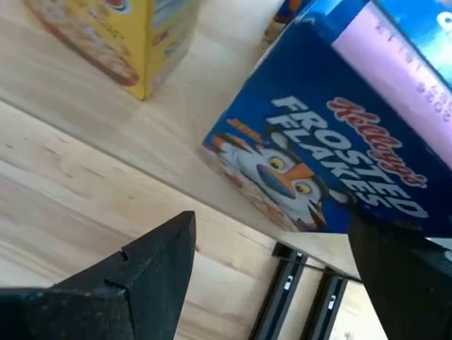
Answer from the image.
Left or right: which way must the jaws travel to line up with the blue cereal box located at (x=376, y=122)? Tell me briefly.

Easy: right.

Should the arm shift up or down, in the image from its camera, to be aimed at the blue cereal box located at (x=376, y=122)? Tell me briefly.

Needs to go up.

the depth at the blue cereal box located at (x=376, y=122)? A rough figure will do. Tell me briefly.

About 7 cm.

